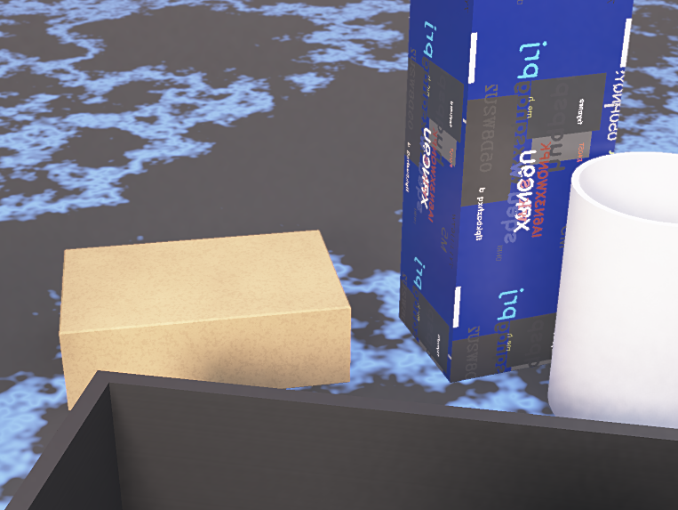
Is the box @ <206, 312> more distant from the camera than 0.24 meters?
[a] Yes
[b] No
[a] Yes
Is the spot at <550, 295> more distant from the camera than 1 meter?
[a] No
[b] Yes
[a] No
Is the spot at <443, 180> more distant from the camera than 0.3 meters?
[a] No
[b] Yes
[b] Yes
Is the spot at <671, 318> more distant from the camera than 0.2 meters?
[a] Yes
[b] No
[a] Yes
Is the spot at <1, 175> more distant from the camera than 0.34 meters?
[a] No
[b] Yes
[b] Yes
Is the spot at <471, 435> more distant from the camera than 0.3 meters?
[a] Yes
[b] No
[a] Yes
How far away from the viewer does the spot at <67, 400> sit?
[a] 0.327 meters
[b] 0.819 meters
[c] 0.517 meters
[c] 0.517 meters
